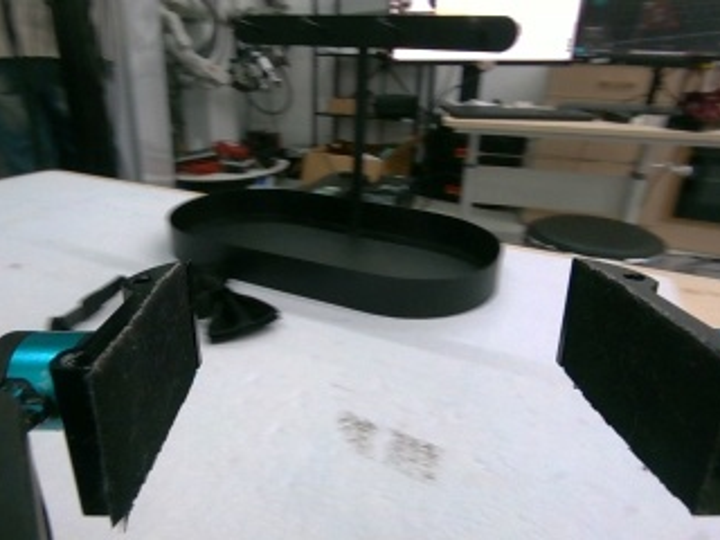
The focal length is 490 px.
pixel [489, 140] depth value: 8.7 feet
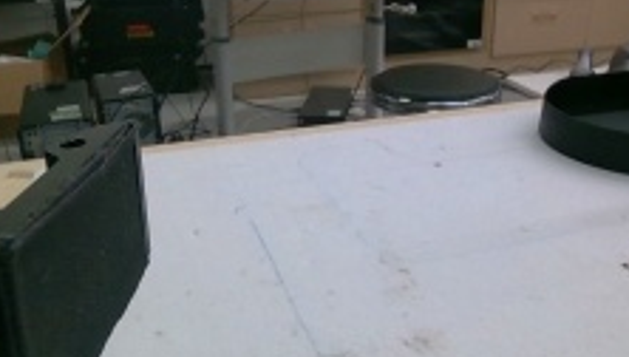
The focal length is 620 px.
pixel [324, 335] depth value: 0.9 feet
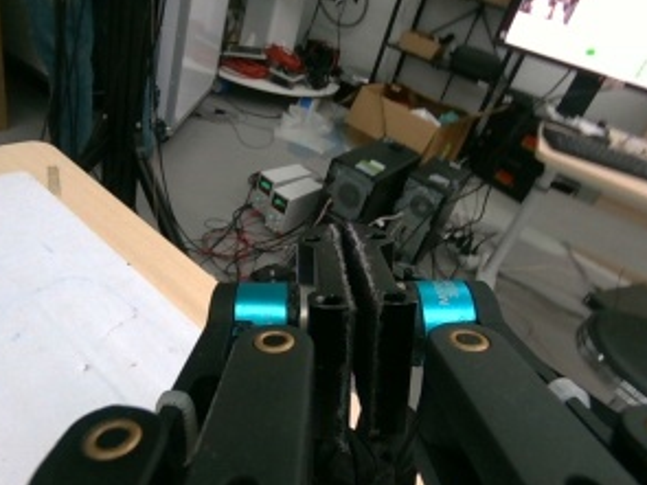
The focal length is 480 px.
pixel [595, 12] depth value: 4.3 feet
